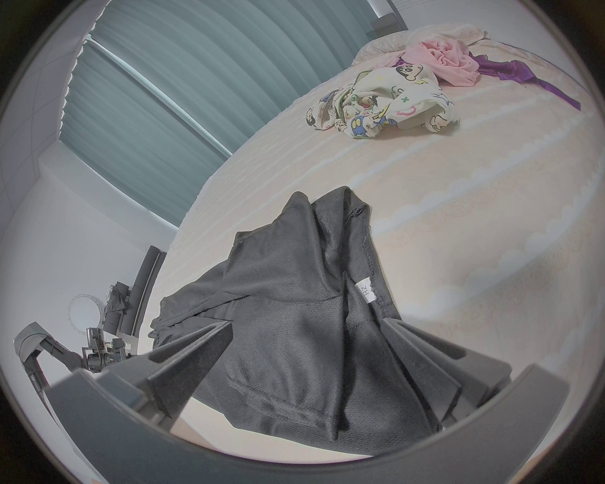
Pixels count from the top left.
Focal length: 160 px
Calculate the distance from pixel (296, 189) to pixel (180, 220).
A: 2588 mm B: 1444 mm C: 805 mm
A
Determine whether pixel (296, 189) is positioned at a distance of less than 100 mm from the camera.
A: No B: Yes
A
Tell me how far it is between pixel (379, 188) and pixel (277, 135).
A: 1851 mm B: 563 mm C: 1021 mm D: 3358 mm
B
